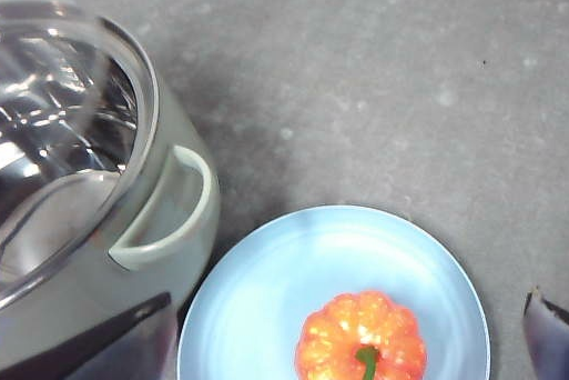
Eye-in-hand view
Which of right or left would make the claim 'the lid isn't on the gripper's ___' the truth, judging by the camera view?
Answer: Right
To look directly at the lid, should a person sharing the camera's viewpoint turn left or right?
Answer: Left
